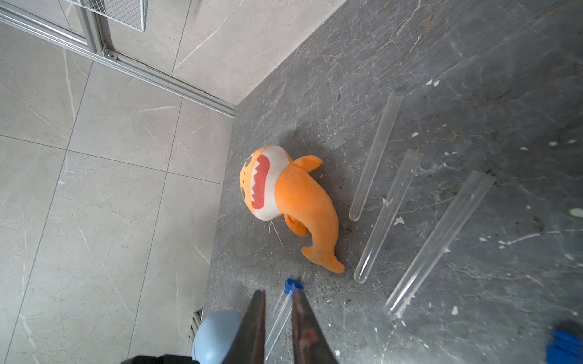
the spot at pixel (376, 71) vs the spot at pixel (148, 337) farther = the spot at pixel (148, 337)
3D distance between the spot at pixel (475, 180) and the spot at pixel (468, 242) = 1.9 in
farther target (the spot at pixel (468, 242), the spot at pixel (341, 153)) = the spot at pixel (341, 153)
measured depth of the spot at pixel (489, 202) = 6.4 in
the spot at pixel (352, 328) depth from viewpoint = 9.5 in
the spot at pixel (475, 180) z-depth = 6.7 in
